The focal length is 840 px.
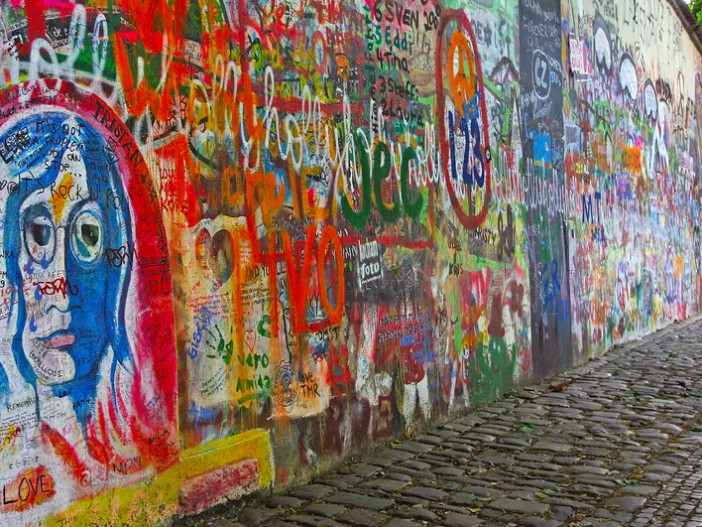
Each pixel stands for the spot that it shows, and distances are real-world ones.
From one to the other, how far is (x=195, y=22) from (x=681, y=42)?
13.6 m

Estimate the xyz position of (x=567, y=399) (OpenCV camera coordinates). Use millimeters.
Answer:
(1780, 1120, 7140)

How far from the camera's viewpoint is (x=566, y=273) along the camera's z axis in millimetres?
8794

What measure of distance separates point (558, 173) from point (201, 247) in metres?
5.60

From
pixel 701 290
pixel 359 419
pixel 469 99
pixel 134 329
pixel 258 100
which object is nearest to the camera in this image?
pixel 134 329

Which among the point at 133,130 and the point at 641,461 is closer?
the point at 133,130

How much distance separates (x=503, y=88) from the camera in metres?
7.38

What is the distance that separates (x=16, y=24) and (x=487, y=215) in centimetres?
467

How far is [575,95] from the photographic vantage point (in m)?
9.37

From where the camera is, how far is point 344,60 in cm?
512

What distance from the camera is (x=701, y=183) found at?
16.7 m

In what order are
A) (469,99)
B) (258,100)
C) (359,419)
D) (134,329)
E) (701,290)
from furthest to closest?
(701,290)
(469,99)
(359,419)
(258,100)
(134,329)

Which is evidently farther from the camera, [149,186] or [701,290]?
[701,290]

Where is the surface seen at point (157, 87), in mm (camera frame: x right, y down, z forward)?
(-868, -786, 3684)

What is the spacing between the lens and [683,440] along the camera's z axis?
5827 mm

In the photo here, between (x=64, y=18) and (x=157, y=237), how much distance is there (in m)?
1.01

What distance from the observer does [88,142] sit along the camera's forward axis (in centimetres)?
335

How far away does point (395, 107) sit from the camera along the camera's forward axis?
566cm

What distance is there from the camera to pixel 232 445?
4.12 m

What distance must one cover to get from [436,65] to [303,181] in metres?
2.04

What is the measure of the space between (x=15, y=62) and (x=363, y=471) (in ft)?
9.67

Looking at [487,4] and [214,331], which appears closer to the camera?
[214,331]

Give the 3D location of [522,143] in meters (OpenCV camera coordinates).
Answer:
(1.56, -1.10, 7.80)
